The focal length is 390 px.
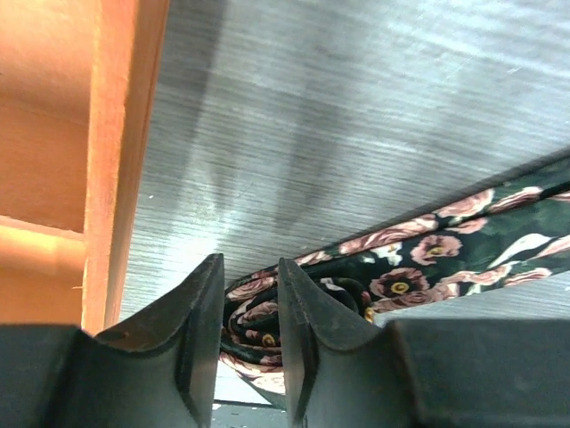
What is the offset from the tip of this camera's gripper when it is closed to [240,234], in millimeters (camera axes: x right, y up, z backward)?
(-5, 10, -13)

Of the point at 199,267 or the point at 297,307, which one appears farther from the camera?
the point at 199,267

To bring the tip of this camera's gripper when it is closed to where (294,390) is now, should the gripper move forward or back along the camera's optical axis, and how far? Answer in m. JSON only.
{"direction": "back", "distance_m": 0.059}

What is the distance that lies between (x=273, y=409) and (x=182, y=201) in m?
0.21

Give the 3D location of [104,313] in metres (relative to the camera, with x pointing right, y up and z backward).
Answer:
(-0.055, -0.030, -0.113)

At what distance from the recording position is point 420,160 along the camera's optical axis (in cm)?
14.3

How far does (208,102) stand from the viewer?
0.12 meters

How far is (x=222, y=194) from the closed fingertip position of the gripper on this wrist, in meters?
0.03

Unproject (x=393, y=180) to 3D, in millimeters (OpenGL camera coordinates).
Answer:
(40, 13, -148)

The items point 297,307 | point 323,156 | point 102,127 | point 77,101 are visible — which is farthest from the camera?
point 323,156

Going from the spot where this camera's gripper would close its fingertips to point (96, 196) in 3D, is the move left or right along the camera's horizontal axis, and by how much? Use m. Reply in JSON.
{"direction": "left", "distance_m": 0.027}

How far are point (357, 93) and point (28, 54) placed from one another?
0.10 metres

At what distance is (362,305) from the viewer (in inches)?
7.13

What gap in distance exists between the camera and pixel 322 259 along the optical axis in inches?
6.66

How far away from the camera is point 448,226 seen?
15.8 cm

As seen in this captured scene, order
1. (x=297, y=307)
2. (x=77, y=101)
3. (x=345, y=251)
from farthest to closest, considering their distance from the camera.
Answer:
(x=345, y=251)
(x=77, y=101)
(x=297, y=307)

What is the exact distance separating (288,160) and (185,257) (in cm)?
6.6

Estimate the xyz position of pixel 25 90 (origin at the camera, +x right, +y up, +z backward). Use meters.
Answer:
(-0.078, 0.037, -0.109)

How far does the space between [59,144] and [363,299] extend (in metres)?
0.14

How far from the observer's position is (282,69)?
116 mm

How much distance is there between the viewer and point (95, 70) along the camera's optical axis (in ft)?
0.21

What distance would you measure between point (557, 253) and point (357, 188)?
9.2cm

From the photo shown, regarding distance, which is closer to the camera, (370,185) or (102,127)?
(102,127)

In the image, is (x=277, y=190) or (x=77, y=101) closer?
(x=77, y=101)

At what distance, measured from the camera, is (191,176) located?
0.14m

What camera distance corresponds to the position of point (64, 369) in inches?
1.25
